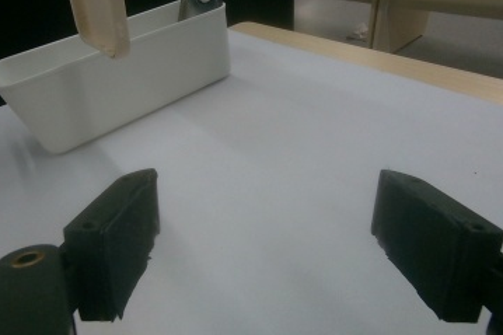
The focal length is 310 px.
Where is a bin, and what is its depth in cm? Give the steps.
Pixel: (111, 79)
Edge pixels: (14, 111), (228, 39)
Size in the image = sqrt((228 - 14)^2 + (111 - 39)^2) = 226 px
True size ≈ 26.0 cm
Depth = focal length * true size / size in the image = 310 * 26.0 / 226 = 35.7 cm
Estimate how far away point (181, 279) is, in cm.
21.6
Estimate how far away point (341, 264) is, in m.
0.209
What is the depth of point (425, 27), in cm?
201.4
